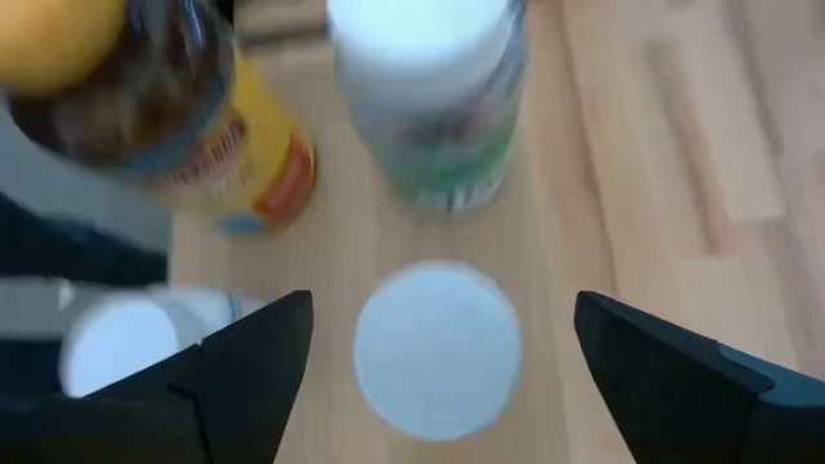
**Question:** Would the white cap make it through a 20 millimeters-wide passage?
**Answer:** No.

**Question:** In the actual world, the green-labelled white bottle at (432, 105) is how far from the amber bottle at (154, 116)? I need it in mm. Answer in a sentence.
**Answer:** I'd say 85 millimeters.

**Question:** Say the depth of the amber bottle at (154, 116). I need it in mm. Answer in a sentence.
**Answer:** It's 127 millimeters away.

